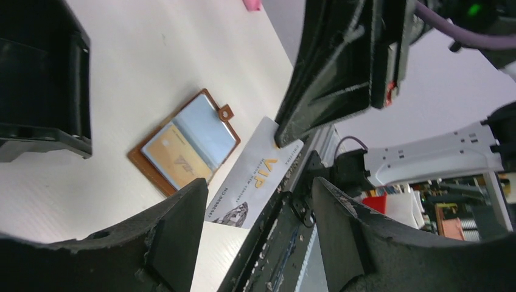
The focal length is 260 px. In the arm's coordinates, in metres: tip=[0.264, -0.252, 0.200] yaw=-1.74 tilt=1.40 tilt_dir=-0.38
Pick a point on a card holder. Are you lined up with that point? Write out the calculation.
Card holder: at (181, 153)
Going straight down, the gripper lands at: (113, 216)
Error right in the image ≈ 0.063 m
Error up in the image ≈ 0.086 m
Image right, in the arm's axes = (cos(yaw), sin(yaw)) = (cos(-1.74), sin(-1.74)) = (-0.168, -0.986)
Image up, in the arm's axes = (-sin(yaw), cos(yaw)) = (0.986, -0.168)
Move = error right · image right + error up · image up = 0.063 · (-0.168, -0.986) + 0.086 · (0.986, -0.168) = (0.074, -0.077) m
Target = tip + move = (0.264, -0.252) + (0.074, -0.077) = (0.338, -0.329) m
Length of the move = √(0.074² + (-0.077)²) = 0.107 m
Lined up (within 0.02 m)? 0.107 ≥ 0.02, so no
